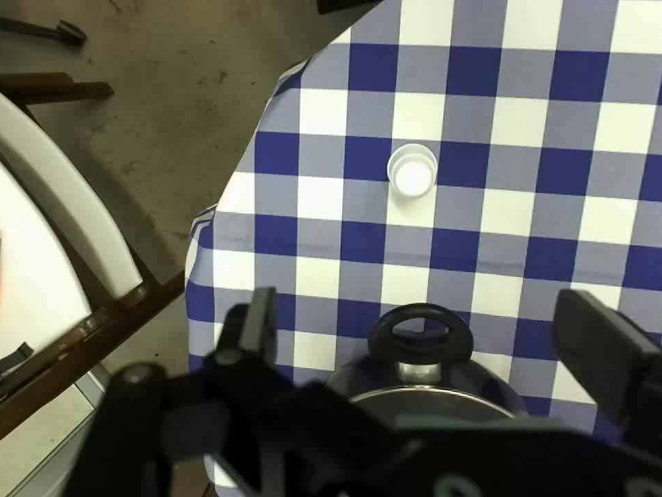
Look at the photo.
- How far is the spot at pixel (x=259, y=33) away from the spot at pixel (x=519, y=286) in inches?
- 41.0 in.
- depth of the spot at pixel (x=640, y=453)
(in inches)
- 3.2 in.
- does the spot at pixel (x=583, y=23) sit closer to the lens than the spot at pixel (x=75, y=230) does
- Yes.
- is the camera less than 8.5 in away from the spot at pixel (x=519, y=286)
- No.
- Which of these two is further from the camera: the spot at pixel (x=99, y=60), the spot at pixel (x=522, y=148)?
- The spot at pixel (x=99, y=60).
